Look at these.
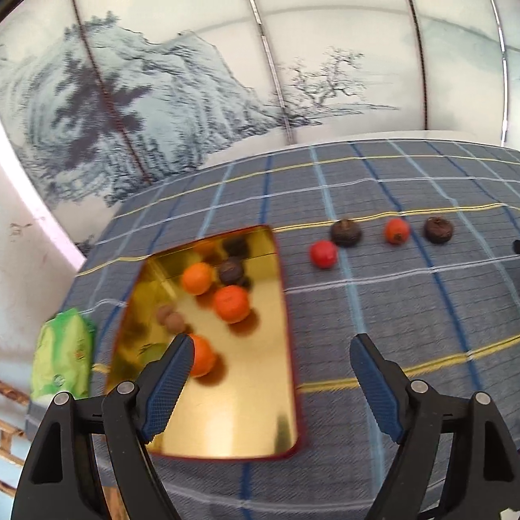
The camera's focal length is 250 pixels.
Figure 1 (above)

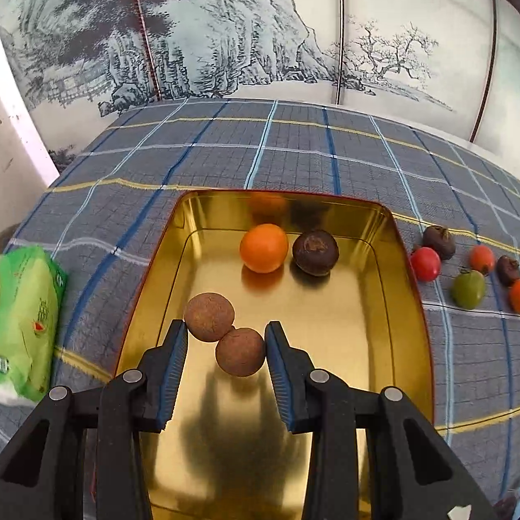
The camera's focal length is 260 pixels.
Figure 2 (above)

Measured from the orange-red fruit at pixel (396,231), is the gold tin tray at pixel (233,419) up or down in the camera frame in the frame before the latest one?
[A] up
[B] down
B

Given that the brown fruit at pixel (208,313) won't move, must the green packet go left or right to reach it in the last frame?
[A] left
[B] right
B

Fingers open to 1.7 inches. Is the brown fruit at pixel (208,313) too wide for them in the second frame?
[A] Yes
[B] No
B

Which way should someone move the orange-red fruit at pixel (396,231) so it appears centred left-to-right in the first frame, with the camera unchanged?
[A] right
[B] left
B

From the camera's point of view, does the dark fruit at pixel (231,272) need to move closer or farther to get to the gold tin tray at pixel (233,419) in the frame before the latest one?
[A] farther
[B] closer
B

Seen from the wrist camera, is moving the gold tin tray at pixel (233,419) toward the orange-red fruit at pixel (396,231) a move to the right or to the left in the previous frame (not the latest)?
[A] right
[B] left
A

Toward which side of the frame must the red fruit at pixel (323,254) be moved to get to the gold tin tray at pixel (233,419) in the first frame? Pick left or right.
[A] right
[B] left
B

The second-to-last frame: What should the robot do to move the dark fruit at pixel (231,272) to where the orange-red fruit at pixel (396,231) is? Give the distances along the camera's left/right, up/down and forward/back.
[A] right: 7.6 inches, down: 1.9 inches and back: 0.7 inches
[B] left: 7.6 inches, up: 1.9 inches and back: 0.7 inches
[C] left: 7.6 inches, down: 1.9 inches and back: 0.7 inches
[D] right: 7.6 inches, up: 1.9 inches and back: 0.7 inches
D

